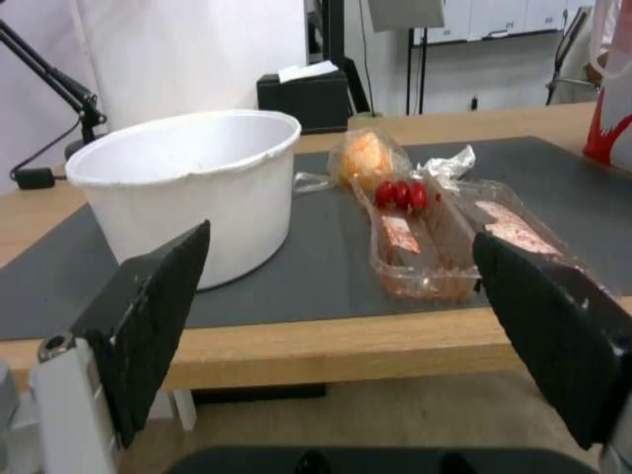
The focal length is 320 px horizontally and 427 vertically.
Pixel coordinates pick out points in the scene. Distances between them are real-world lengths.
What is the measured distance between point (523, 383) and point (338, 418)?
70.6cm

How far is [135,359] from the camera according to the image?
0.077 meters

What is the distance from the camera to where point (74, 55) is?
0.780 m

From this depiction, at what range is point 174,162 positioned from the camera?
41.8cm

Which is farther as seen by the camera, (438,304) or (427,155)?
(427,155)

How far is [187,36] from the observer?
800 millimetres

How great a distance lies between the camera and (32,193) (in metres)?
0.527

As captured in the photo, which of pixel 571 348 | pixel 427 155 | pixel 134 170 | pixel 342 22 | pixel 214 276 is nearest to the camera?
pixel 571 348

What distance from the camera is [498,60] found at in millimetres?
2793

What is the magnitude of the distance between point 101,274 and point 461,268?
35.2 centimetres

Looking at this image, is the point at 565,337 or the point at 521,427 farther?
the point at 521,427

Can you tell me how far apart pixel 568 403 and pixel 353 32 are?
2928 millimetres

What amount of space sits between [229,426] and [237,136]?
901mm

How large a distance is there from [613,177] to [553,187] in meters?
0.097

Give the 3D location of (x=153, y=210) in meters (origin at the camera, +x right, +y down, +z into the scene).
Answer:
(-0.128, -0.016, 0.251)

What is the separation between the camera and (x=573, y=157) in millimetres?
514

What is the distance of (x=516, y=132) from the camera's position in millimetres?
643

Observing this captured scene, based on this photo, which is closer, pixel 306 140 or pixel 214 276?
pixel 214 276

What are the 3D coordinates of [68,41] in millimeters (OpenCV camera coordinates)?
(-602, -358, 769)

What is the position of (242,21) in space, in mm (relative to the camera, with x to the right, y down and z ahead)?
(-180, -402, 786)

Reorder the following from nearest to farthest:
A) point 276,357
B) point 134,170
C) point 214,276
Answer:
1. point 276,357
2. point 214,276
3. point 134,170

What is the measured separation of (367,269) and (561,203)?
0.880ft

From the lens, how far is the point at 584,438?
7.8cm
